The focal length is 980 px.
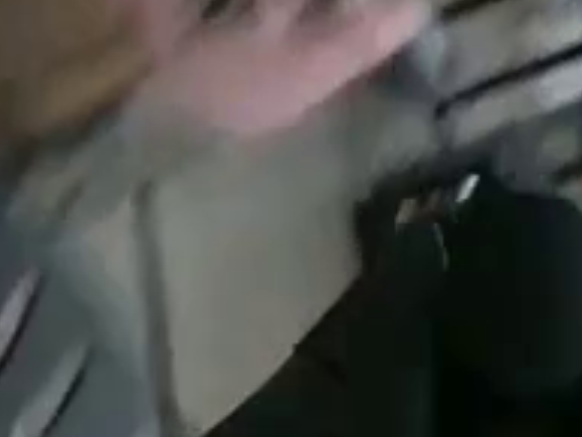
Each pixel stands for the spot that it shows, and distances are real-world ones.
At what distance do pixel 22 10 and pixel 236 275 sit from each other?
82.78 inches

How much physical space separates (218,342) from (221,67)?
6.516 feet

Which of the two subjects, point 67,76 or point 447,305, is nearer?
point 447,305

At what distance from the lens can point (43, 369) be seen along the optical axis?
0.298 metres

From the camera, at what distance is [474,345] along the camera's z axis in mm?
78

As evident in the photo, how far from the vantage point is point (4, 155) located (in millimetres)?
309

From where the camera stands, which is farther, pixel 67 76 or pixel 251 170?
pixel 251 170

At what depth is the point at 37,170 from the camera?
0.316 m

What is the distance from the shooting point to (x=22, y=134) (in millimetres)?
305

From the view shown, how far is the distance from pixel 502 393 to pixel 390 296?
0.044 ft

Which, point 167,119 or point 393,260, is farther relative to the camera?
point 167,119

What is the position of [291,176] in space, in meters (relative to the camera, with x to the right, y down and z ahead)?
(0.007, -0.123, 2.797)

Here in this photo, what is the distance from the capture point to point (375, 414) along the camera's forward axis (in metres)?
0.066

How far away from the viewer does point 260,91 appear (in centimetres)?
29.5

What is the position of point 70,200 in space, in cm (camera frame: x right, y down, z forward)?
(-7.1, -0.7, 33.3)

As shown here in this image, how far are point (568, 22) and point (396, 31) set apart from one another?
12.003 feet

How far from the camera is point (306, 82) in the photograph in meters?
0.295

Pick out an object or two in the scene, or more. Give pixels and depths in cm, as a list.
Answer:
- dark handle [502, 305]: 8.0 cm
